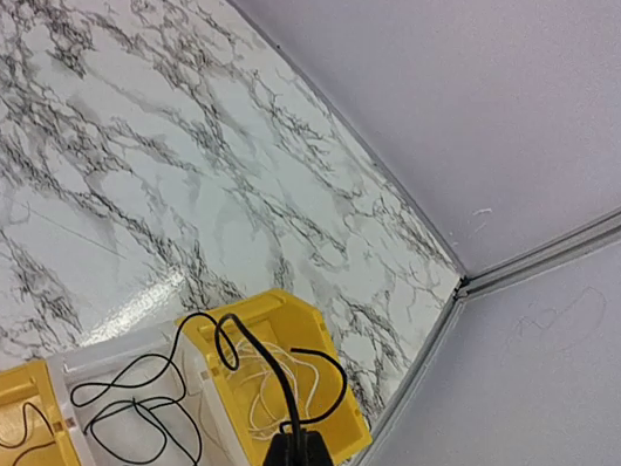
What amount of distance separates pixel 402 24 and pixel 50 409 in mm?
607

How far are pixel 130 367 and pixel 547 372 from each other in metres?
0.435

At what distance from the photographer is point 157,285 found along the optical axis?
14.86 inches

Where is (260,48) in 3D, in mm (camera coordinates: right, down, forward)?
(-79, -303, 613)

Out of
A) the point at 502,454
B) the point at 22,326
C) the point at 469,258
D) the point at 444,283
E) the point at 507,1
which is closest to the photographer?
the point at 22,326

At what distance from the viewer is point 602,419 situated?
27.1cm

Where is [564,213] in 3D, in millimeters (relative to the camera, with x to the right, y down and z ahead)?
(381, -31, 525)

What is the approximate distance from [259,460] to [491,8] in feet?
1.881

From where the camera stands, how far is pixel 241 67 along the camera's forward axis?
1.866 feet

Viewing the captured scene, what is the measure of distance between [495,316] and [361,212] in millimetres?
260

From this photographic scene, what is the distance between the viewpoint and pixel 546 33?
0.416 meters

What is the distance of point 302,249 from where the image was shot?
1.611ft

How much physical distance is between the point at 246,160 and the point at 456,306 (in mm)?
399

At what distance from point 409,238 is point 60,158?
49.0cm

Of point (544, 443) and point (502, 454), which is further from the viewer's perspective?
point (502, 454)

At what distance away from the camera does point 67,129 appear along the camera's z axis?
385mm

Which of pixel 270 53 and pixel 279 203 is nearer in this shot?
pixel 279 203

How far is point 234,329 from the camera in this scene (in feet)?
1.206

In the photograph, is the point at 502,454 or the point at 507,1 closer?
the point at 502,454

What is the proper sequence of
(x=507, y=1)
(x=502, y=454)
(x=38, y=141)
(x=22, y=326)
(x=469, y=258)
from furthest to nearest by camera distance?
(x=469, y=258), (x=507, y=1), (x=38, y=141), (x=502, y=454), (x=22, y=326)

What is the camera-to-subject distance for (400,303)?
21.36 inches

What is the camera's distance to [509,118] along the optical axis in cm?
50.8

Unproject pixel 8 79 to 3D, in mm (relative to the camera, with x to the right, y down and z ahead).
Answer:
(-355, -187, 362)
